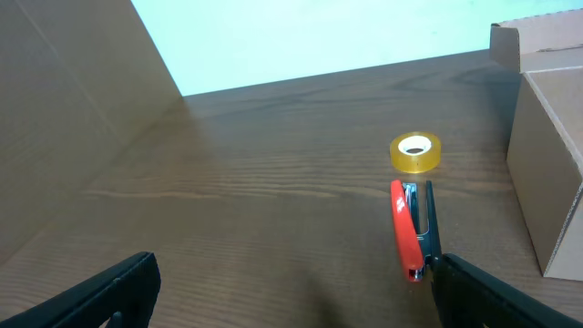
Operator: So which is further, point x=522, y=281 or point x=562, y=28?
Robot: point x=562, y=28
Operator: Would point x=557, y=220 be farther from the viewpoint than point x=225, y=129? Write 1 for yes and 0 for no.
Robot: 0
Operator: Check whether point x=200, y=206 lies at a greater depth than point x=336, y=123. Write 1 for yes and 0 for no.
Robot: 0
Operator: Less than 260 mm between the lens and point x=21, y=161? Write 1 for yes and 0 for no.
Robot: 0
Operator: Distance, point x=336, y=123 to point x=21, y=161? Report lengths in mm.
Robot: 474 mm
